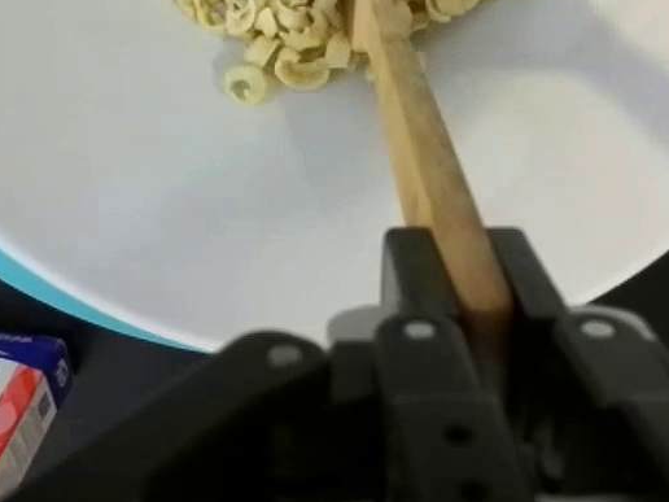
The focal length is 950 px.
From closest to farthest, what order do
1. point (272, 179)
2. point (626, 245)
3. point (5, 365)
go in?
point (626, 245) → point (272, 179) → point (5, 365)

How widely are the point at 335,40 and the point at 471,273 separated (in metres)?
0.26

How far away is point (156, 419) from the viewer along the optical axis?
108 mm

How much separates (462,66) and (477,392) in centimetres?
27.8

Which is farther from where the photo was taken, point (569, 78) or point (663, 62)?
point (569, 78)

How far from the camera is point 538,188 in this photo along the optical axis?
32.5 centimetres

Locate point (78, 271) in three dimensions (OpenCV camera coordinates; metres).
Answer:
(-0.095, 0.008, 0.349)

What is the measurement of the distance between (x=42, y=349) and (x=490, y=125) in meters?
0.36

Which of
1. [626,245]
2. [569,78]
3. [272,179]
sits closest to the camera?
[626,245]

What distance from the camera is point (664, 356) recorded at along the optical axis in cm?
12.7

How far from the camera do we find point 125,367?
62.3 cm

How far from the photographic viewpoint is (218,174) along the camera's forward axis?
38.8cm

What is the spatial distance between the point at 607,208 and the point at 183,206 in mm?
164

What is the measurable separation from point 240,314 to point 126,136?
87 millimetres

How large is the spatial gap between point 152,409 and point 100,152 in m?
0.28

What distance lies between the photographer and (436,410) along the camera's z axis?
10.4cm

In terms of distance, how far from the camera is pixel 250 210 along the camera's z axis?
0.38 m

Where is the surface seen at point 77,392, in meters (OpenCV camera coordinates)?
(-0.176, 0.096, 0.647)

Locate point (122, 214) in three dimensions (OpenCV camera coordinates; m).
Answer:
(-0.083, -0.014, 0.366)

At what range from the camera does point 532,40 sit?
34.9cm

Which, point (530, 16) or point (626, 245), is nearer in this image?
point (626, 245)

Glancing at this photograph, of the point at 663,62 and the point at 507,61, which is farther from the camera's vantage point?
the point at 507,61

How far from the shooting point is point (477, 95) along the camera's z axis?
361 millimetres
